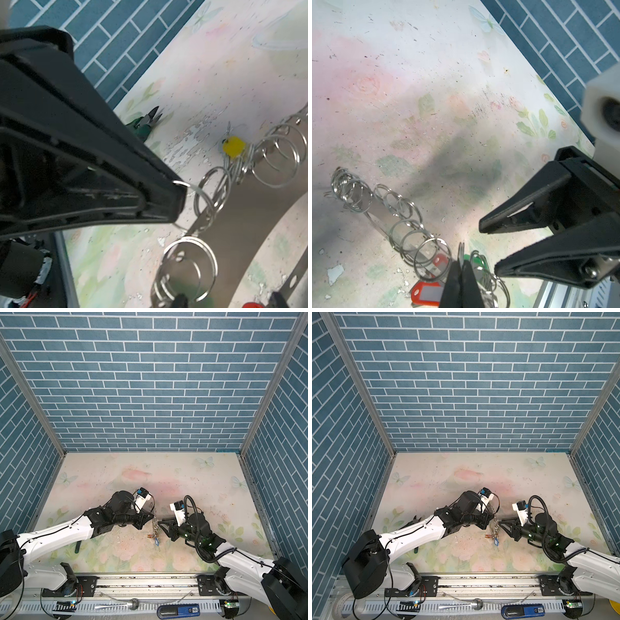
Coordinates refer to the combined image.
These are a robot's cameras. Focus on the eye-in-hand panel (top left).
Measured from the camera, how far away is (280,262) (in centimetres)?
20.1

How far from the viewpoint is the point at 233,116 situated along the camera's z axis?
0.343 m

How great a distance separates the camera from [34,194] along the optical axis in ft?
0.401

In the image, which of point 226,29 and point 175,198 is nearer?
point 175,198

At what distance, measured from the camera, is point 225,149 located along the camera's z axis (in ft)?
1.022

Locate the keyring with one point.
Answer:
(215, 191)

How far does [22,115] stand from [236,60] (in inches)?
15.12

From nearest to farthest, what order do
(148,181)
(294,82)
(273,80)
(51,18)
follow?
1. (148,181)
2. (294,82)
3. (273,80)
4. (51,18)

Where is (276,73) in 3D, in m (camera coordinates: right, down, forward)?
(0.159, -0.098, 0.327)

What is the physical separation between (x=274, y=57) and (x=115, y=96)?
1.511 feet

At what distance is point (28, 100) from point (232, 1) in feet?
1.871

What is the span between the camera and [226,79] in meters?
0.402

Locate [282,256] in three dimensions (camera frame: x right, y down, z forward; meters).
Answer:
(0.103, 0.077, 0.201)

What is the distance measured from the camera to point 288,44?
339 millimetres

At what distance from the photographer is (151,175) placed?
3.81 inches

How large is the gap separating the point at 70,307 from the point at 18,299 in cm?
10.7

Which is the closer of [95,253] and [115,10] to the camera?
[95,253]

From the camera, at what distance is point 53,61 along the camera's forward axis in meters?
0.115
